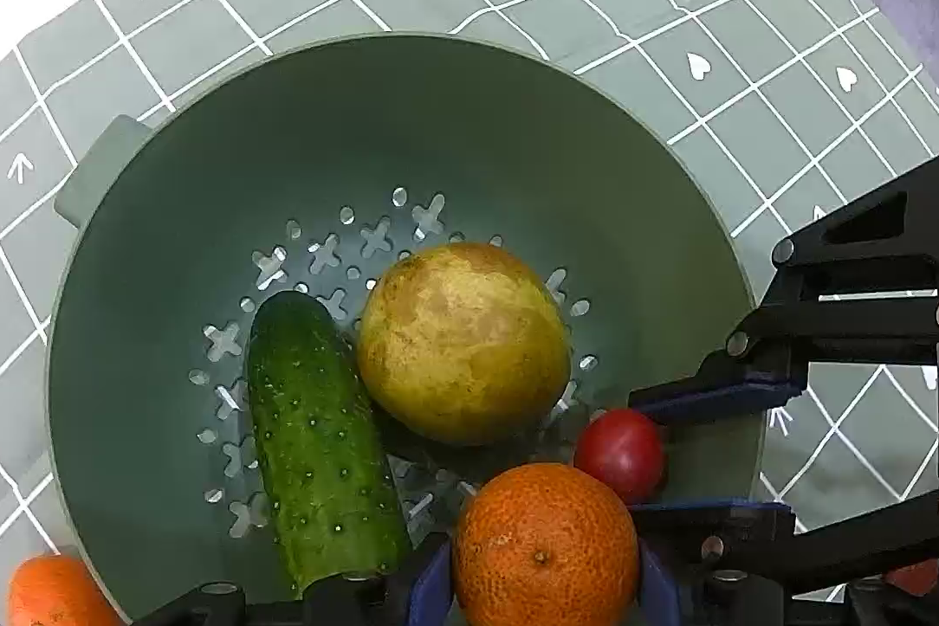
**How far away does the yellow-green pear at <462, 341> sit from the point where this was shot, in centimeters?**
Approximately 17.6 centimeters.

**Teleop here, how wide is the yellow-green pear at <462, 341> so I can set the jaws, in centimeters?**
Approximately 6.3 centimeters.

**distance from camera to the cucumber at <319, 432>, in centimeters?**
Approximately 16.3 centimeters.

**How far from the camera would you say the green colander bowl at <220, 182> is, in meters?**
Approximately 0.170 meters.

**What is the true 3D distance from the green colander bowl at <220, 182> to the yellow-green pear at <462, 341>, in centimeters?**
Approximately 9.1 centimeters.

